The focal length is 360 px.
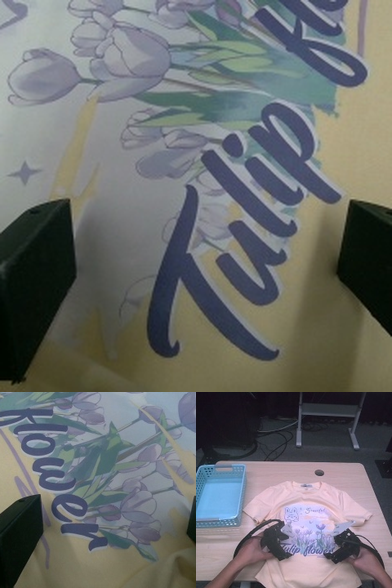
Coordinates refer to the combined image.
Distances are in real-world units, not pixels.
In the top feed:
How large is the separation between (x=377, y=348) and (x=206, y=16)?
11.8 centimetres

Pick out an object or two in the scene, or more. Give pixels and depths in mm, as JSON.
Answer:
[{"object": "purple tulips", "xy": [115, 56], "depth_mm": 124}]

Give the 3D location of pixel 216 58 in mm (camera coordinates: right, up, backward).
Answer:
(7, 49, -125)

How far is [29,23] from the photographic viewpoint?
126mm

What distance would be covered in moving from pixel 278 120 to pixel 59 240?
81 millimetres

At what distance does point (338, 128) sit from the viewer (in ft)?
0.400

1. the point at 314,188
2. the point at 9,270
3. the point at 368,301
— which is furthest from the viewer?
the point at 314,188

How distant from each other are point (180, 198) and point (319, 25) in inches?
3.16

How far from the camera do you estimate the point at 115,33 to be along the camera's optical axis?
126 millimetres

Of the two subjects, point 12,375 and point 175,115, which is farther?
point 175,115

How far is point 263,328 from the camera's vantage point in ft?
0.358

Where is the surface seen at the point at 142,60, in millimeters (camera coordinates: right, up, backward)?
(-19, 48, -124)

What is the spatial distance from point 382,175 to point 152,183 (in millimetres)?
72

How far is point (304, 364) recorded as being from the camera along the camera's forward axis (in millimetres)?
93

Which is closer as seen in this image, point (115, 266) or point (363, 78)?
point (115, 266)

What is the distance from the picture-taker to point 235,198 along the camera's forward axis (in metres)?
0.116

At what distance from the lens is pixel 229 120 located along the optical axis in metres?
0.121

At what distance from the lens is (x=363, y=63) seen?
0.127 metres
